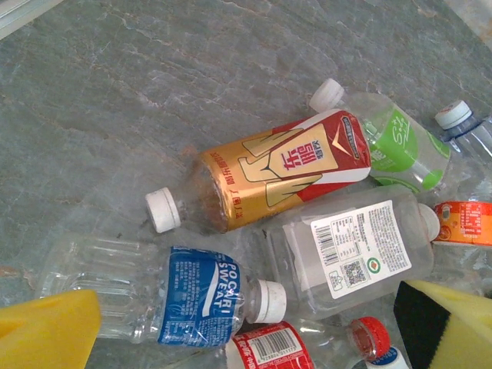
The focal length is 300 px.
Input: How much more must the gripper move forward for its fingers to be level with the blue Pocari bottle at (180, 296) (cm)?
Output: 6.8 cm in the pointing direction.
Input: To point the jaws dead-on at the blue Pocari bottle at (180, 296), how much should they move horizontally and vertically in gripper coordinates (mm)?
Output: Go 41 mm left and 71 mm down.
